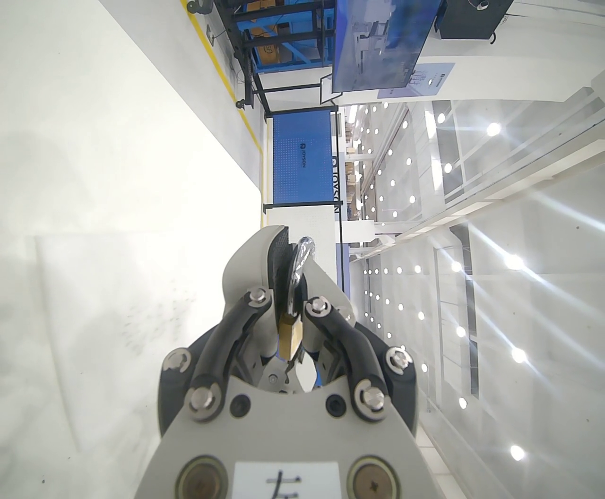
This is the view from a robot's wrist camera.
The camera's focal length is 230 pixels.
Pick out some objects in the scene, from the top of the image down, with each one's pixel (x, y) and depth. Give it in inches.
large display screen: [379, 44], 72.9 in
black metal rack: [243, 45], 79.5 in
cardboard box: [268, 55], 97.4 in
blue perforated panel: [302, 148], 133.6 in

